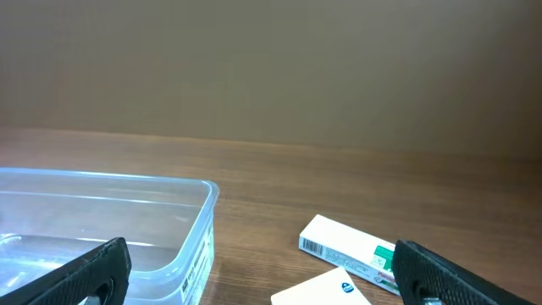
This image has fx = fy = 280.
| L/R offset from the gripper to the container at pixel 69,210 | left: 24 cm |
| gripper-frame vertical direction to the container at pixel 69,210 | down |
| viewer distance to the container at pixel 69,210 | 33 cm |
